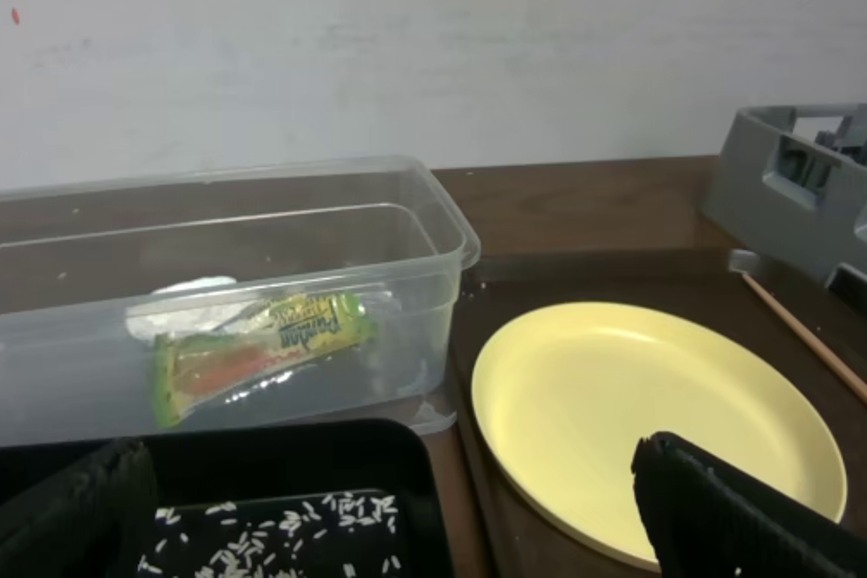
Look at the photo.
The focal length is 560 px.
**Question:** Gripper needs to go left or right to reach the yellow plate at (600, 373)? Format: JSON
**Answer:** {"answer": "right"}

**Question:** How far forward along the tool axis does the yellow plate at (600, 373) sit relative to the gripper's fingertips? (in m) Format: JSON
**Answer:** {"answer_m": 0.21}

